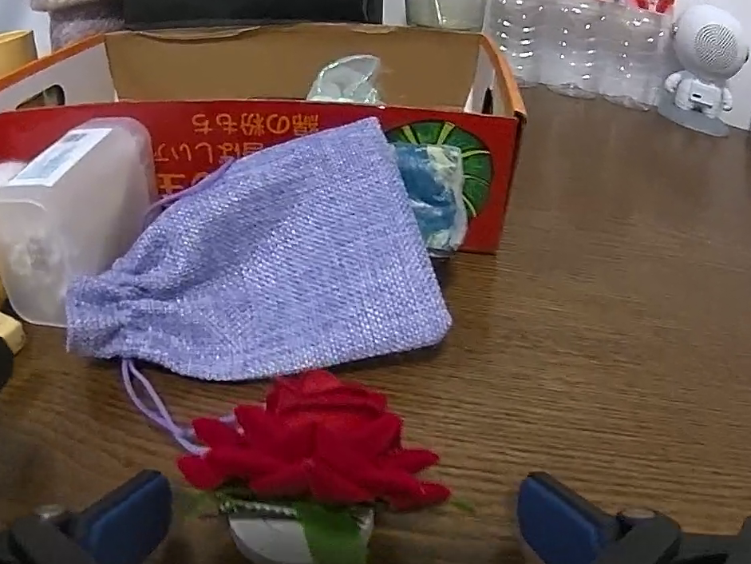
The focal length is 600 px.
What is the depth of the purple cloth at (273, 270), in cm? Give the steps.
Actual size ≈ 13.4 cm
Edge pixels: (68, 335), (417, 226)
Size in the image = √((417 - 68)² + (335 - 226)²) = 366 px
Distance = focal length × actual size / size in the image = 600 × 13.4 / 366 = 22.0 cm
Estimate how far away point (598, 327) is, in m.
0.24
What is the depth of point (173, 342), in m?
0.21
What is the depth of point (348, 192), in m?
0.22
